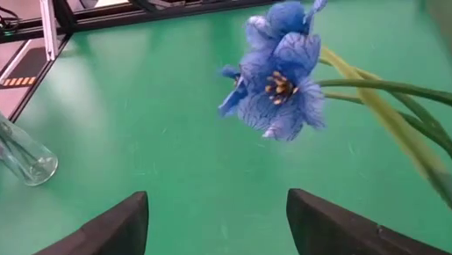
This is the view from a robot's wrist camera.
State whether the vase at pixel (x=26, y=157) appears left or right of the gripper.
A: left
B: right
A
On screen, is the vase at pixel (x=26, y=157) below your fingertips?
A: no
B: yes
A
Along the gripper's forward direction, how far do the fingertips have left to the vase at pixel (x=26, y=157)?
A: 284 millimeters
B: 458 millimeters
A
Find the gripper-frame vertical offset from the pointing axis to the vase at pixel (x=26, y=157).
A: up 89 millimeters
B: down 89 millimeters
B
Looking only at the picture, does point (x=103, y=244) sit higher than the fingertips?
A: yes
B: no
B
